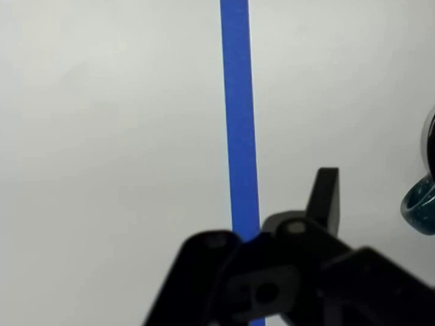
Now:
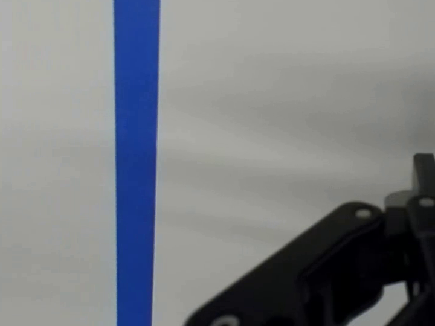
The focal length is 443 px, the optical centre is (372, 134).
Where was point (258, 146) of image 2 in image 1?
out of view
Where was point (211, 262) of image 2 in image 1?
out of view
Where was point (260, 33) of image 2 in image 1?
hidden
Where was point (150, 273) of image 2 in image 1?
out of view
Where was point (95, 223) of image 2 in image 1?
out of view
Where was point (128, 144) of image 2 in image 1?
out of view
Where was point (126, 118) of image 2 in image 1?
out of view
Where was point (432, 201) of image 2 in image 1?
on the gripper
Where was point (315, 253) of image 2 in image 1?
on the gripper
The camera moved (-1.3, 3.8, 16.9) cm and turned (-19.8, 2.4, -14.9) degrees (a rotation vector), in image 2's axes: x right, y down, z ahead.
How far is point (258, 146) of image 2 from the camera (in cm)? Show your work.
Match in image 1: out of view, so can't triangulate
Depth ≈ 25.2 cm
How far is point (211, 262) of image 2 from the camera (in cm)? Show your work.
Match in image 1: out of view, so can't triangulate
Depth ≈ 28.3 cm
